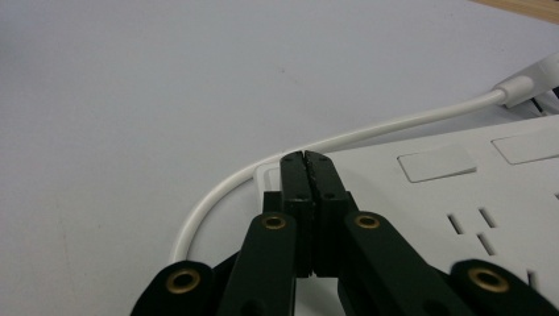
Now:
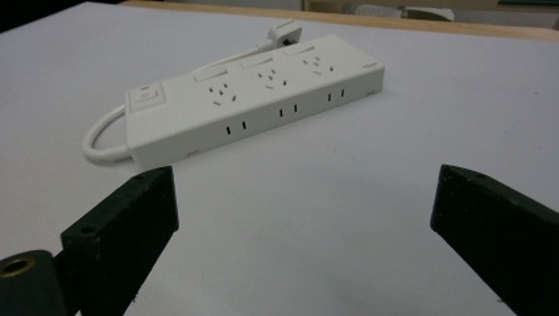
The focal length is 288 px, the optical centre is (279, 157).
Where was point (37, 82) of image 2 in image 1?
[97, 62]
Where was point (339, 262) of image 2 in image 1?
out of view
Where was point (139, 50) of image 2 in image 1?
[248, 27]
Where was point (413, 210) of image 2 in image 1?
out of view
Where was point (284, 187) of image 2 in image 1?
out of view
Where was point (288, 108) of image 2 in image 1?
out of view
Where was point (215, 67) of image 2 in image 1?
[441, 144]
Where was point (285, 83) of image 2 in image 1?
out of view
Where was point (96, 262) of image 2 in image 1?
on the gripper
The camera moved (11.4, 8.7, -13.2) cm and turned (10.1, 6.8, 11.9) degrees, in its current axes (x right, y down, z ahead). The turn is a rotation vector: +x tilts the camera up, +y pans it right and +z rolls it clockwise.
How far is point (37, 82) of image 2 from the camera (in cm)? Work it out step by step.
Match in image 1: (97, 62)
Lens distortion: small
With the camera's turn undone = (97, 62) rotated by (-10.1, -6.8, -11.9) degrees = (40, 154)
Shift in y = 154 - 82 = 72 px
Pixels from centre = 154 - 157 = -3 px
Depth = (focal length * move down - pixels from centre * move ahead) / shift = (288 * 8.7 - (-3) * (-13.2)) / 72 = (2505.6 - 39.6) / 72 = 2466 / 72 = 34.2 cm
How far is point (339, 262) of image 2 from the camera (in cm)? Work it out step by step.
Match in image 1: out of view, so can't triangulate
Depth ≈ 14.7 cm
